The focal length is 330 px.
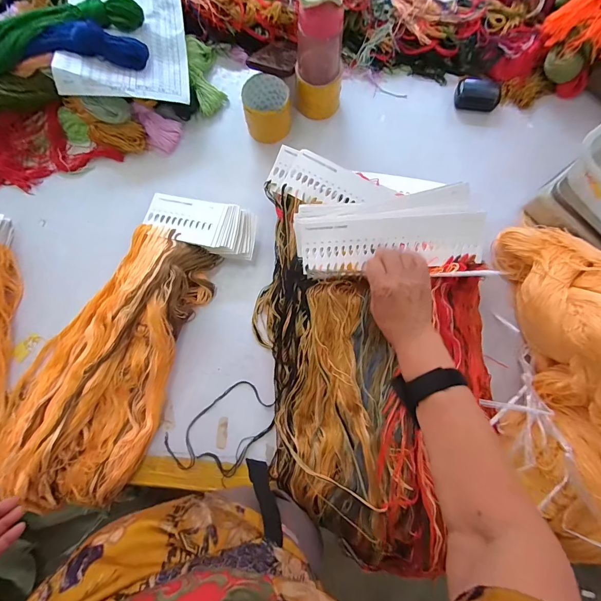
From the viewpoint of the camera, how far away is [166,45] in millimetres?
565

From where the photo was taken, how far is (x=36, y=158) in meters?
0.600

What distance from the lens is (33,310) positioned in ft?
1.923

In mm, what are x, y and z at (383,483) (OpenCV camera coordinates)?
(108, 238, 431)

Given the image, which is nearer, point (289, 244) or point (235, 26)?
point (289, 244)

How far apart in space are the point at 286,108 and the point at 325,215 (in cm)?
22.3

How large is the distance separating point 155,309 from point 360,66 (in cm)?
59.4

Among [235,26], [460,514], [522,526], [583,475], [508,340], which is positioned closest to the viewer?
[522,526]

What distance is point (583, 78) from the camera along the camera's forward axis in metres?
0.612

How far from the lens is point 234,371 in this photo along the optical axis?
0.545m

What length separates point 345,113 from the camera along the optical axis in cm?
61.9

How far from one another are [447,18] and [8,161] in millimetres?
861

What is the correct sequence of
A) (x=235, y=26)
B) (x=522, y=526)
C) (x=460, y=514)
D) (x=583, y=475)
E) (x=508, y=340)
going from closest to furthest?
(x=522, y=526)
(x=460, y=514)
(x=583, y=475)
(x=508, y=340)
(x=235, y=26)

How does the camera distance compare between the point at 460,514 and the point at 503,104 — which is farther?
the point at 503,104

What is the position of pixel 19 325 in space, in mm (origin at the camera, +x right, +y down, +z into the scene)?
(-494, 44, 569)

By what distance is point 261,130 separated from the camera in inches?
22.44

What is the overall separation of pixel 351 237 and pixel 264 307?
0.612 feet

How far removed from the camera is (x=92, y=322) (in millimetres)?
512

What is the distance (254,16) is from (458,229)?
21.73 inches

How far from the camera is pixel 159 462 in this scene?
1.722ft

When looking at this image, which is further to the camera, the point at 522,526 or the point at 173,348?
the point at 173,348

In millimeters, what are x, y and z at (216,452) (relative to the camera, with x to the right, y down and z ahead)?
(-133, 241, 522)

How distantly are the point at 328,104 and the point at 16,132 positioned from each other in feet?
1.884
